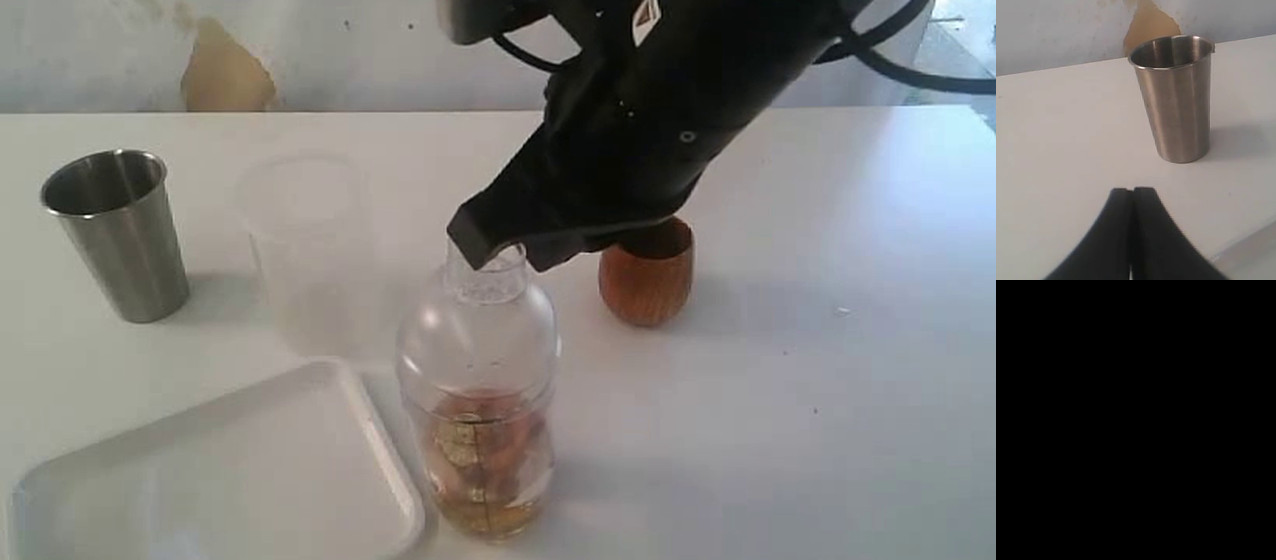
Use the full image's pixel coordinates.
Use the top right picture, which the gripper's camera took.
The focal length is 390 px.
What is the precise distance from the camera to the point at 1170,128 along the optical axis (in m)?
0.418

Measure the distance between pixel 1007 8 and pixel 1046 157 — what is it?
383 millimetres

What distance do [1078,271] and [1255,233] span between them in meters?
0.308

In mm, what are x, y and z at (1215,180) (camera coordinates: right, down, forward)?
(84, 42, 417)

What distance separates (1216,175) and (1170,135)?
0.065m

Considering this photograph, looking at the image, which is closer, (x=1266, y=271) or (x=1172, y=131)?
(x=1266, y=271)

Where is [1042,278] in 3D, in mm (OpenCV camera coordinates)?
(-81, 119, 348)

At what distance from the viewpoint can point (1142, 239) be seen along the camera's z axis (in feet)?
0.299

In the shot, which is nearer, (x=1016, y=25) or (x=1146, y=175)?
(x=1146, y=175)

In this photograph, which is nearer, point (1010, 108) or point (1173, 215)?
point (1173, 215)

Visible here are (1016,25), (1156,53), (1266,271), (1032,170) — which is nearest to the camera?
(1266,271)

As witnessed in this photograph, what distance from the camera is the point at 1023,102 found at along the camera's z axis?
0.642 meters

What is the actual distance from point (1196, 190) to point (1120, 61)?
0.387m

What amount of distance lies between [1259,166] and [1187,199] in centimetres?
9.0

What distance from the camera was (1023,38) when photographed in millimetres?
763

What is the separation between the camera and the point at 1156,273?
7.4cm

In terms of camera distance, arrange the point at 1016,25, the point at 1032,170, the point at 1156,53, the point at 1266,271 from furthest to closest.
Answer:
the point at 1016,25, the point at 1032,170, the point at 1156,53, the point at 1266,271

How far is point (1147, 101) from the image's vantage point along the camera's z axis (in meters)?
0.414

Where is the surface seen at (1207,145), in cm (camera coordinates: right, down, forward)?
(8.3, 0.6, 45.4)

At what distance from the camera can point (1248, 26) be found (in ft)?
2.453

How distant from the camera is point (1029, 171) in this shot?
1.570ft

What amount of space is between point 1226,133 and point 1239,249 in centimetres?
17.3

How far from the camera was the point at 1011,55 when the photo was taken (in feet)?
2.574
